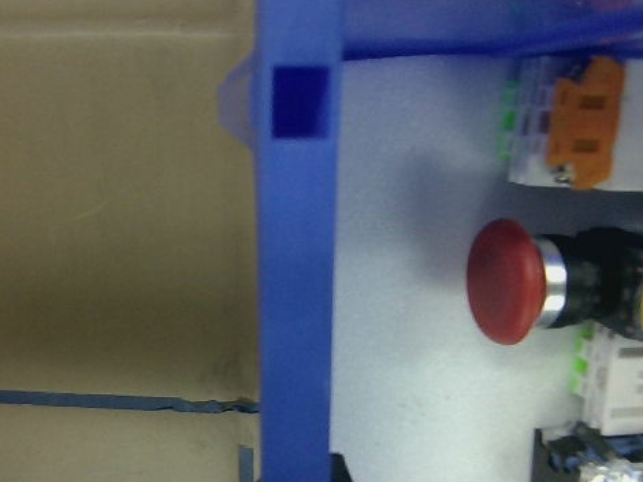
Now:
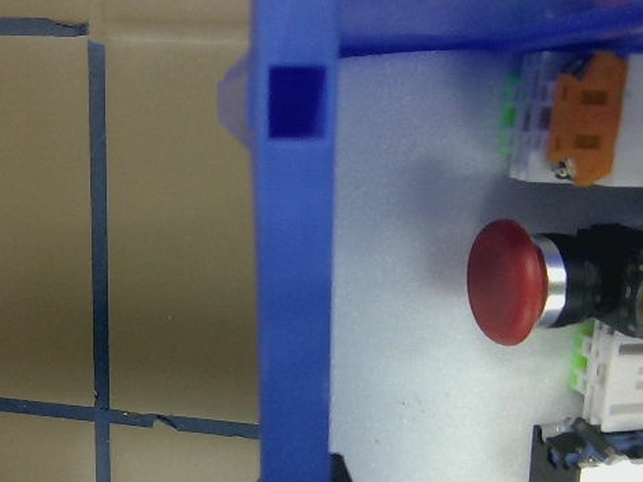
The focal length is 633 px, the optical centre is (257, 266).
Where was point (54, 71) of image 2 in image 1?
out of view
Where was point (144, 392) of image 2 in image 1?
out of view
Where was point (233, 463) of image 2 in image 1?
[24, 430]
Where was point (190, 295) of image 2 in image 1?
out of view
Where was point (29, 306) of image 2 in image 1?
out of view
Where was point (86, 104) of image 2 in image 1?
out of view
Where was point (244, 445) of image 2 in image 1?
[32, 411]
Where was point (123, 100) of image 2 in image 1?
out of view
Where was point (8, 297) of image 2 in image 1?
out of view
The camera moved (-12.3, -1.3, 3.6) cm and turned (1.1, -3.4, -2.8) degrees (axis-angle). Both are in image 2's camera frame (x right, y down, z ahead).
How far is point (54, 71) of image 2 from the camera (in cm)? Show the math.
Match in image 1: out of view, so can't triangulate
Depth ≈ 37.2 cm
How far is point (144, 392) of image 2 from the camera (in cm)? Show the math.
Match in image 1: out of view, so can't triangulate
Depth ≈ 40.3 cm
